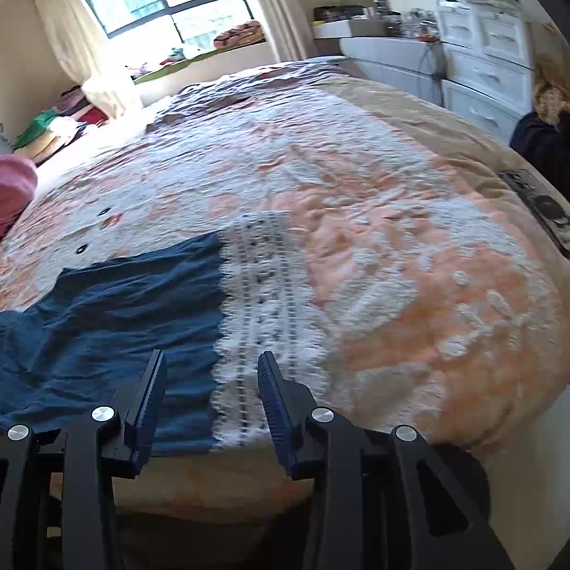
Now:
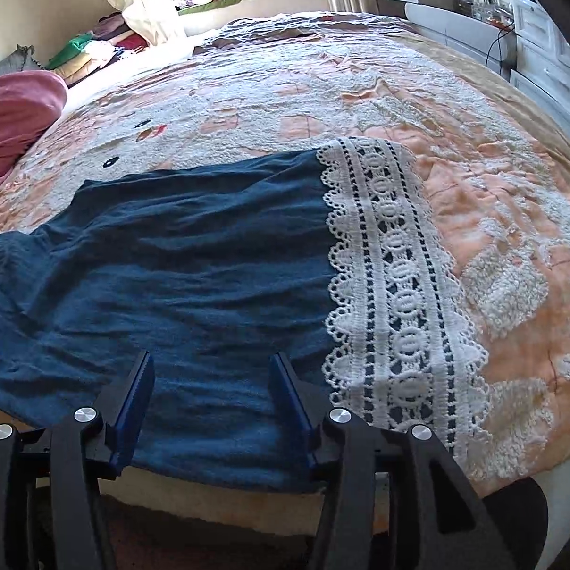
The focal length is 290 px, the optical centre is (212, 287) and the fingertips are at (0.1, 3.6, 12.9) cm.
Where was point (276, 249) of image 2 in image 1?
[189, 309]
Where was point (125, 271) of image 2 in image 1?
[97, 334]
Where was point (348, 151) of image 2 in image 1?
[240, 228]
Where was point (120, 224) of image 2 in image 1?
[92, 302]
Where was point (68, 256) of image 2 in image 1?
[57, 328]
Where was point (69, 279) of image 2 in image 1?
[59, 344]
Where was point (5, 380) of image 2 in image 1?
[19, 414]
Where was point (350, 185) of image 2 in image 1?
[239, 255]
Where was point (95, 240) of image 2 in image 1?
[75, 315]
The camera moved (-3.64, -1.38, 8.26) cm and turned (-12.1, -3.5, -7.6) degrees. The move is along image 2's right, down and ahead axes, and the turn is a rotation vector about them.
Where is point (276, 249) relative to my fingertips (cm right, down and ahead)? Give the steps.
Match in image 1: (189, 309)
Lens distortion: small
Corrected for the turn = (189, 309) rotated by (12.1, 3.5, 7.6) degrees = (208, 246)
Parallax in x = 208 - 276 = -68 px
Pixels from centre = 208 - 212 = -4 px
Depth = (focal length * move right - pixels from centre * move ahead) / parallax = (290 * (-3.64) - (-4) * 8.26) / (-68) = (-1055.6 - (-33.04)) / (-68) = -1022.56 / (-68) = 15.0 cm
Right of the camera = (x - centre x) * depth / focal length = (276 - 212) * 15.0 / 290 = 3.3 cm
Down from the camera = (y - centre y) * depth / focal length = (249 - 287) * 15.0 / 290 = -2.0 cm
From the fingertips = (right, down, depth) - fingertips = (3.3, -2.0, 15.0) - (0.1, 3.6, 12.9) = (3.2, -5.6, 2.1) cm
Between the fingers? no
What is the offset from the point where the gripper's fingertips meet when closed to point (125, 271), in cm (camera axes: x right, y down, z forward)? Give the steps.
Match in image 1: (97, 334)
Lens distortion: too large to triangulate
Depth by eye: about 18.2 cm
Right of the camera: about -5.6 cm
Down from the camera: about -1.1 cm
From the fingertips = (right, down, depth) - fingertips = (-5.6, -1.1, 18.2) - (0.1, 3.6, 12.9) = (-5.7, -4.7, 5.3) cm
Between the fingers? no
